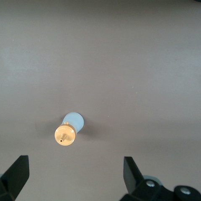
Out of the sauce seen at (67, 130) and the point at (66, 91), the one further from the camera is the point at (66, 91).
The image puts the point at (165, 41) at a depth of 0.541 metres.
Seen from the camera, the point at (156, 126) lies at a depth of 0.566 metres.
The range from the camera to the point at (166, 106) is 0.561 metres.
